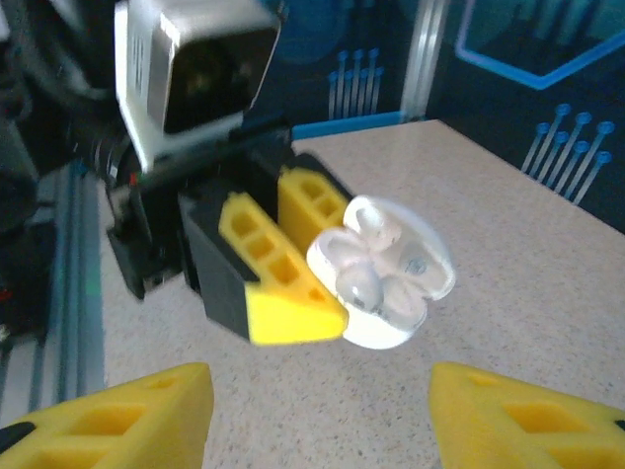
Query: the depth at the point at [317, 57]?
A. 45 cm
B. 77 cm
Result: B
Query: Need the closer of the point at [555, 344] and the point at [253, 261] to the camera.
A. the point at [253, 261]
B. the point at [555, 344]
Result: A
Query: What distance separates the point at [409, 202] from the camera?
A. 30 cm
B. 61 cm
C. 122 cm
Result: B
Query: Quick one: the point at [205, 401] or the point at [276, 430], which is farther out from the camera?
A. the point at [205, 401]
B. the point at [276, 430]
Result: B
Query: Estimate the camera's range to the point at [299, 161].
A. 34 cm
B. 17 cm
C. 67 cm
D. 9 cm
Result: B
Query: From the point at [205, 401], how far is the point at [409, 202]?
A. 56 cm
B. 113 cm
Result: A
